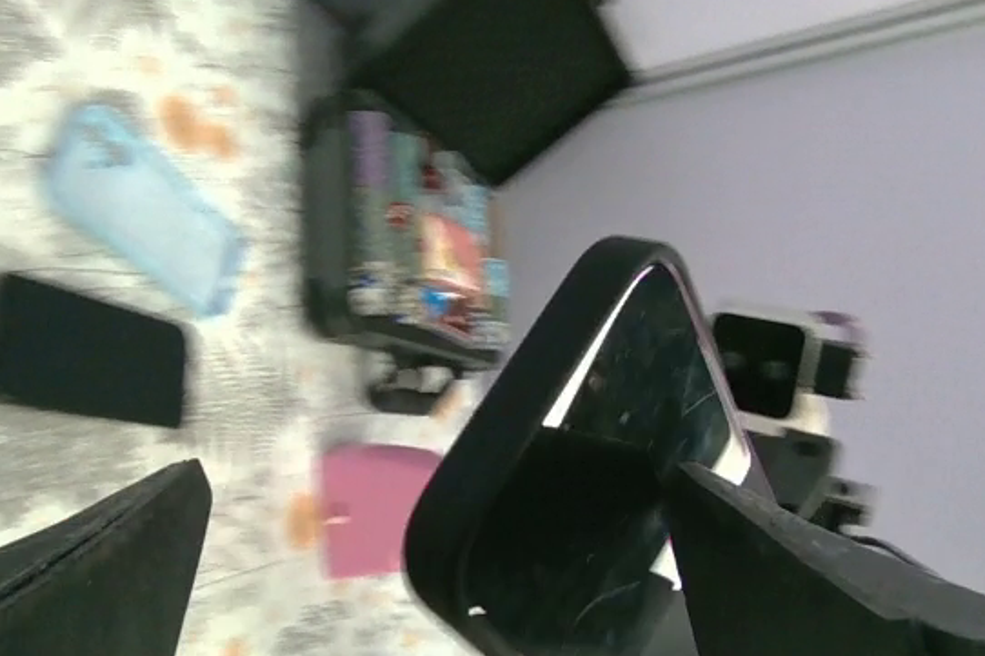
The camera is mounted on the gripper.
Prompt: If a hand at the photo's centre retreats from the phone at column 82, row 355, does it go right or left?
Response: right

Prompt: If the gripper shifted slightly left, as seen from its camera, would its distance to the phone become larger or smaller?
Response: smaller

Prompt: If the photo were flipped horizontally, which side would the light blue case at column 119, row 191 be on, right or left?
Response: right

